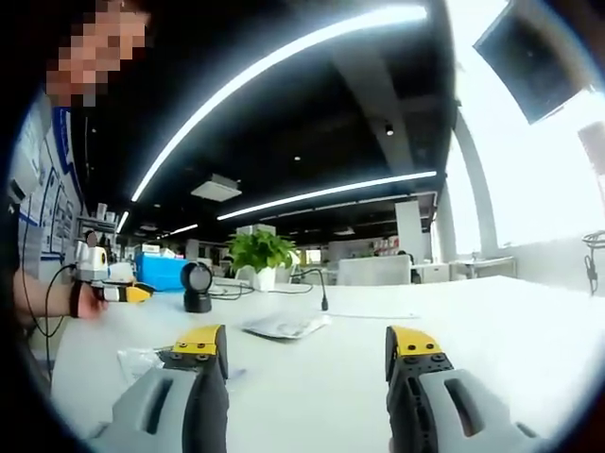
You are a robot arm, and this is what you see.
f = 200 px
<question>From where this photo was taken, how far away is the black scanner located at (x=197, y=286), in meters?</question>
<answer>The camera is 0.447 m from the black scanner located at (x=197, y=286).</answer>
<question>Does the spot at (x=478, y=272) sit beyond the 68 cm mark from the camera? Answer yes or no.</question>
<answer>yes</answer>
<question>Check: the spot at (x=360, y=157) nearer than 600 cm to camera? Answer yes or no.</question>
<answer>yes</answer>
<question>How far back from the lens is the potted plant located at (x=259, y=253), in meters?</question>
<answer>Looks like 0.939 m.</answer>
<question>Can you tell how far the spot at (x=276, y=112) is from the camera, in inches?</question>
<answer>I'd estimate 91.7 in.</answer>
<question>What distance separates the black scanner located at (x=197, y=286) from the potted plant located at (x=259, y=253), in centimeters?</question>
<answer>Roughly 49.5 cm.</answer>
